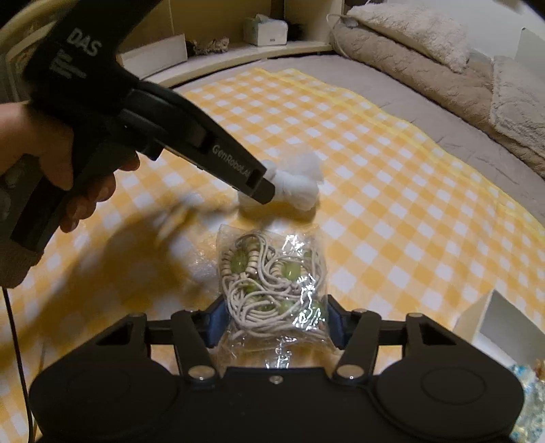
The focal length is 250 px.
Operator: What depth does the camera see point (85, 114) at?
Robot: about 6.8 centimetres
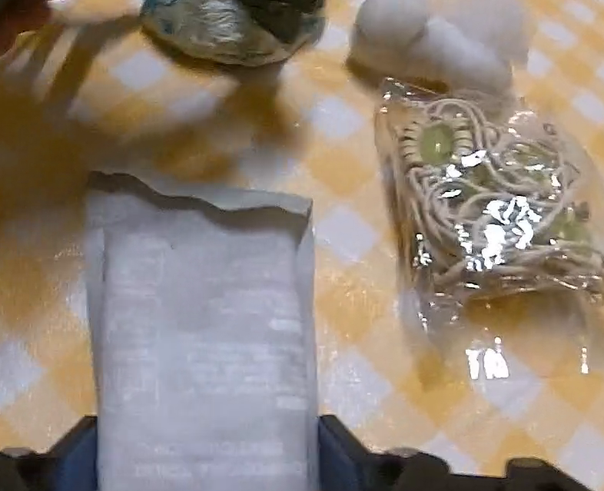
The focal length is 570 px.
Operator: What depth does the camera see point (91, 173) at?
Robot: about 20.5 centimetres
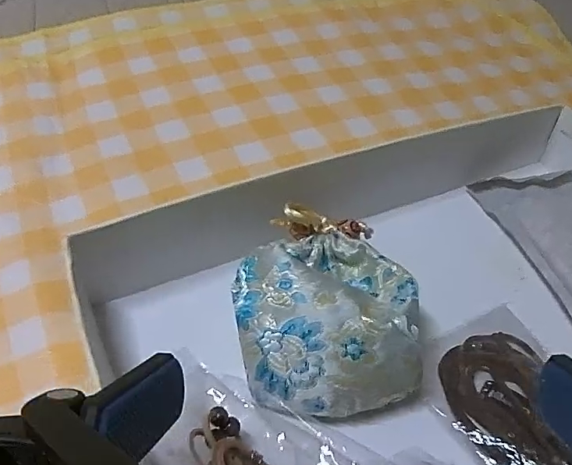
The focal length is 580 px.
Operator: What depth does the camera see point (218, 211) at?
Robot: about 27.3 centimetres
